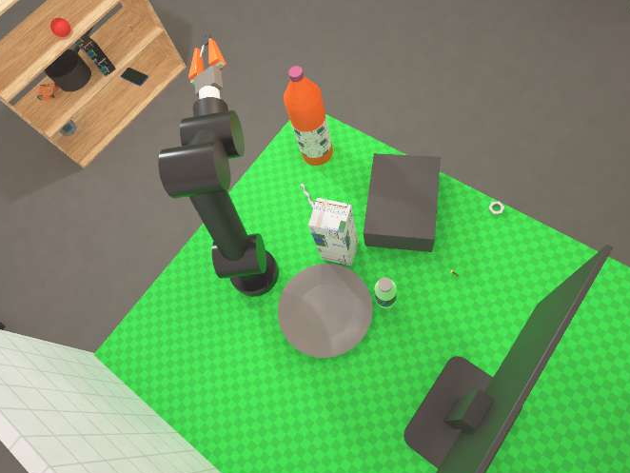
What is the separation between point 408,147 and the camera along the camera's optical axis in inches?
80.27

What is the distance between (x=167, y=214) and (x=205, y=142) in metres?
1.38

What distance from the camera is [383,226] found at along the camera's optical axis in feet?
3.45

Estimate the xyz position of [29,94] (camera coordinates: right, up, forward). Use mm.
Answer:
(-1361, 677, 2179)

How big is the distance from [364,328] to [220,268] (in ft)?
1.15

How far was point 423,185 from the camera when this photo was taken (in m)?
1.07

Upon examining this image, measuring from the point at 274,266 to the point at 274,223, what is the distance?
14.0 cm

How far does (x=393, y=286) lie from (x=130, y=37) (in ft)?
6.46

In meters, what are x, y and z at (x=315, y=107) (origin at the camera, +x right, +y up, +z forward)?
(0.001, 0.295, 1.031)

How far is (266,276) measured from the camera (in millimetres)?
1097

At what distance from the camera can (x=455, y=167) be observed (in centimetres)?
196.1

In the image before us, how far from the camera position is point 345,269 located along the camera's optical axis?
1.09 metres

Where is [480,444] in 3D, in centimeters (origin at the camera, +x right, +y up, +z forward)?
(21.8, -27.6, 59.2)

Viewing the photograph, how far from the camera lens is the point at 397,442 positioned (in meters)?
0.94

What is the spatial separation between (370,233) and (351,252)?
0.215ft

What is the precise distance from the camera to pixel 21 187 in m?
2.30

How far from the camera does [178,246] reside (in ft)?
6.65

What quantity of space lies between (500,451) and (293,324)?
1.670ft
